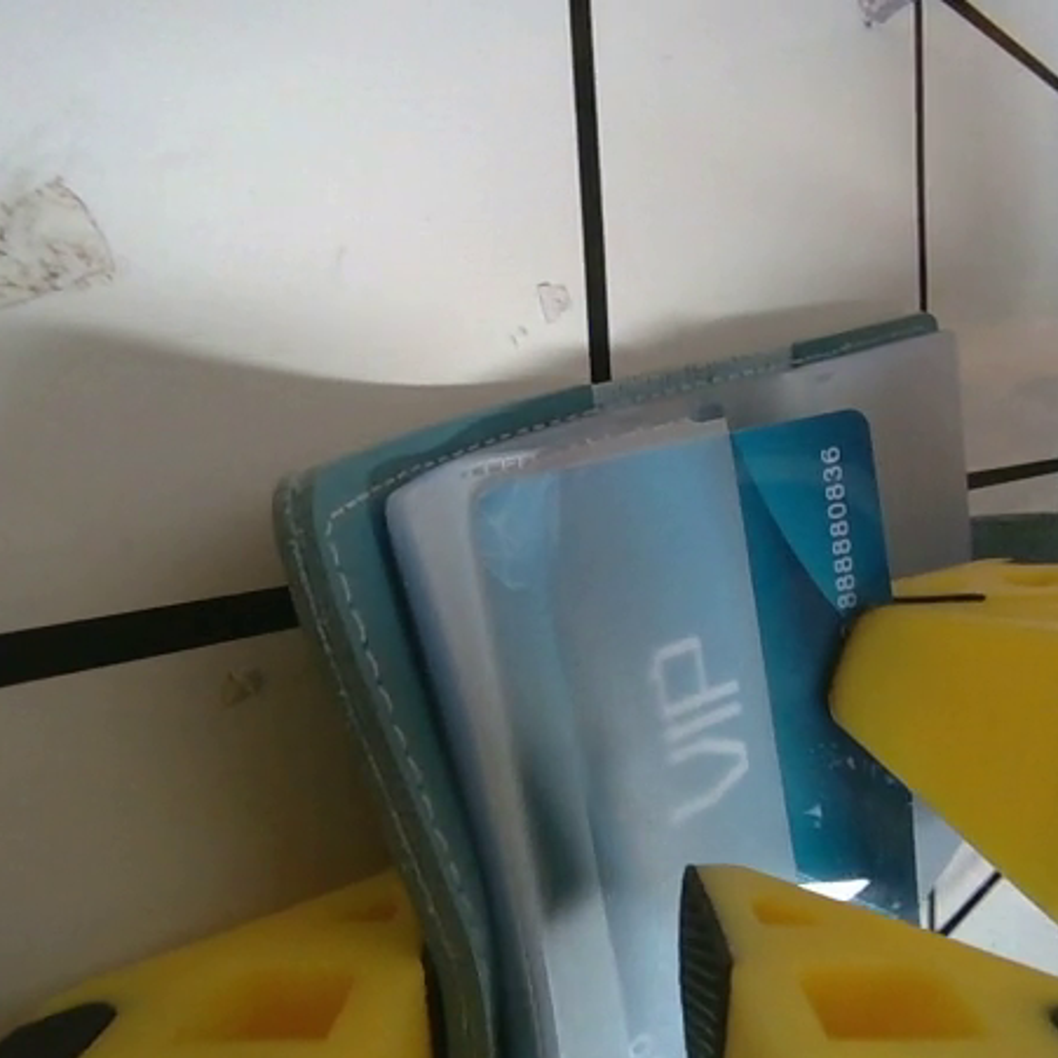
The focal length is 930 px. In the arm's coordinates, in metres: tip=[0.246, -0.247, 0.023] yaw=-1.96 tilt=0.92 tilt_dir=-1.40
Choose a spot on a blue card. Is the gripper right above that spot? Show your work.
Blue card: at (817, 566)
Spot straight below the gripper: (579, 906)
Offset right in the picture: about 0.034 m
Offset up in the picture: about 0.035 m
Picture right, in the arm's axes = (cos(yaw), sin(yaw)) = (cos(-1.96), sin(-1.96)) = (-0.379, -0.925)
Picture up, in the arm's axes = (-sin(yaw), cos(yaw)) = (0.925, -0.379)
Move = offset right * picture right + offset up * picture up = 0.034 * (-0.379, -0.925) + 0.035 * (0.925, -0.379) = (0.019, -0.045) m
Target = tip + move = (0.246, -0.247) + (0.019, -0.045) = (0.265, -0.292) m
Length of the move = sqrt(0.019^2 + (-0.045)^2) = 0.049 m
Lined up (within 0.02 m)? 0.049 >= 0.02, so no
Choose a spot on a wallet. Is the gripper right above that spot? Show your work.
Wallet: at (371, 681)
Spot straight below the gripper: (579, 906)
Offset right in the picture: about -0.027 m
Offset up in the picture: about 0.027 m
Picture right, in the arm's axes = (cos(yaw), sin(yaw)) = (cos(-1.96), sin(-1.96)) = (-0.379, -0.925)
Picture up, in the arm's axes = (-sin(yaw), cos(yaw)) = (0.925, -0.379)
Move = offset right * picture right + offset up * picture up = -0.027 * (-0.379, -0.925) + 0.027 * (0.925, -0.379) = (0.035, 0.015) m
Target = tip + move = (0.246, -0.247) + (0.035, 0.015) = (0.281, -0.232) m
Length of the move = sqrt(0.035^2 + 0.015^2) = 0.038 m
Lined up (within 0.02 m)? 0.038 >= 0.02, so no
